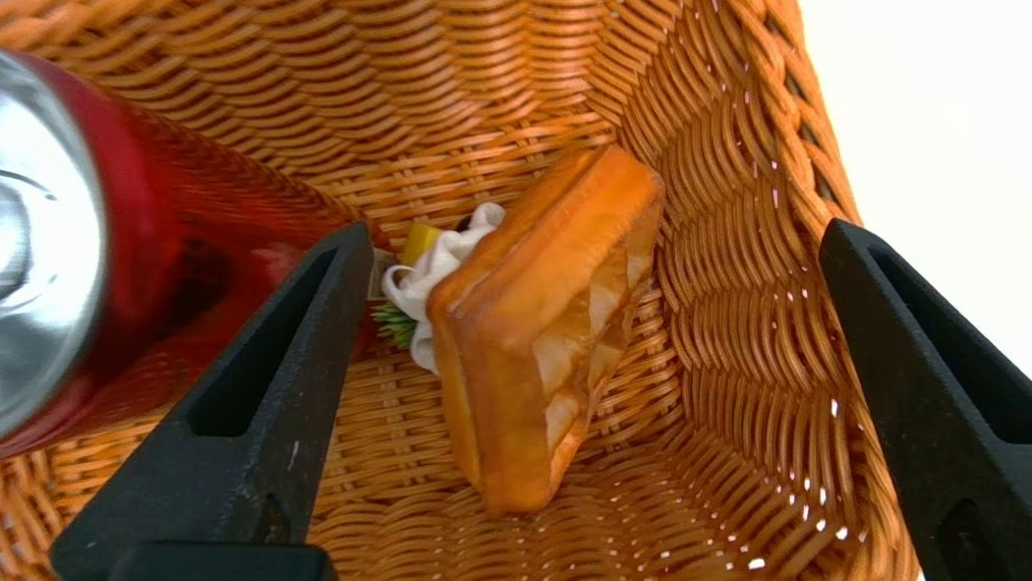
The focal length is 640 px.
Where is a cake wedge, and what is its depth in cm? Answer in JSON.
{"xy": [544, 324], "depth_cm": 16.7}
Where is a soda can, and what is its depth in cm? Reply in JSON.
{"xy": [12, 236], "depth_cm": 8.2}
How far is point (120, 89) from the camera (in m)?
0.167
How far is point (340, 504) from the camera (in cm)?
22.6
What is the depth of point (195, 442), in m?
0.074
